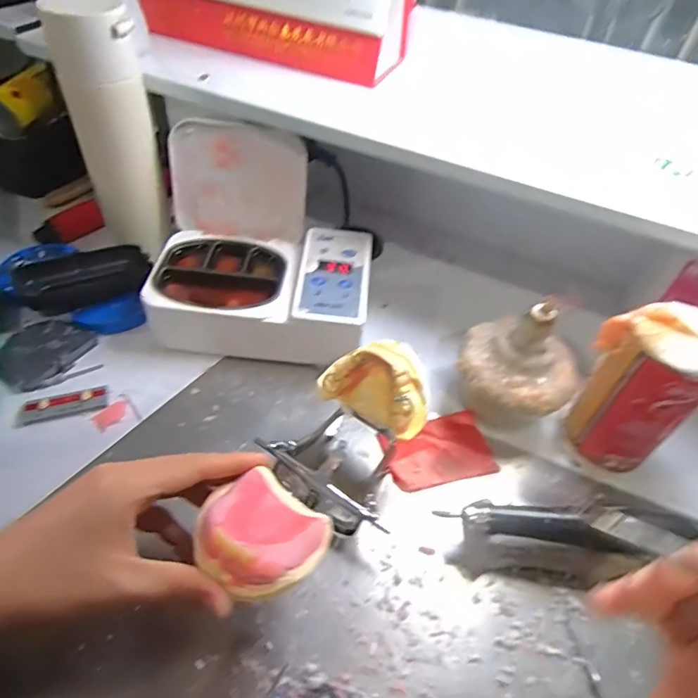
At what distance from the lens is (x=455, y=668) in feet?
1.01

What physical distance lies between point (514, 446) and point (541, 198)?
19.9 centimetres

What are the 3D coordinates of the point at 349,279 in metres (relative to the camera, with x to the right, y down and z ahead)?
(0.000, -0.061, 0.449)

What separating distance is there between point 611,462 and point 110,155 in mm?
502

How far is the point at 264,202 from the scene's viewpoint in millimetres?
490

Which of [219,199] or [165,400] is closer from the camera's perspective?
[165,400]

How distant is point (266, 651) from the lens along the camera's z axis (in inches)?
11.99

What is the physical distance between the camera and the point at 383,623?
0.32m

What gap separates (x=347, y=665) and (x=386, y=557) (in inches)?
2.74

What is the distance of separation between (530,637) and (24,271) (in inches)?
19.07

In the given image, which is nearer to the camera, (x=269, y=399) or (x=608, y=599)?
(x=608, y=599)

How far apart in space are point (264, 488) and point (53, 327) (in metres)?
0.27

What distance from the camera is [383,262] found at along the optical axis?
1.880 feet

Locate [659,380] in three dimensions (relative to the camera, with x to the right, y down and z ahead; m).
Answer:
(0.198, 0.020, 0.328)

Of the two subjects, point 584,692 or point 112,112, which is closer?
point 584,692

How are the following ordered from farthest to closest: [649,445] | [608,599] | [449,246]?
1. [449,246]
2. [649,445]
3. [608,599]

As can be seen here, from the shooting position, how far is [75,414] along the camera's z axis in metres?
0.40

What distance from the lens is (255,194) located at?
487mm

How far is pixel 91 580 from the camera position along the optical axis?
0.25m

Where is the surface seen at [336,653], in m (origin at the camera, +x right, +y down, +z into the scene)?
(-0.007, 0.182, 0.307)

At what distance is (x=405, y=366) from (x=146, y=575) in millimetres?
188

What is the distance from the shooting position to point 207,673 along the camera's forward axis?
0.967 ft

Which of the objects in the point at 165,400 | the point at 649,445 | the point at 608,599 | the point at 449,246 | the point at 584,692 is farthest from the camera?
the point at 449,246
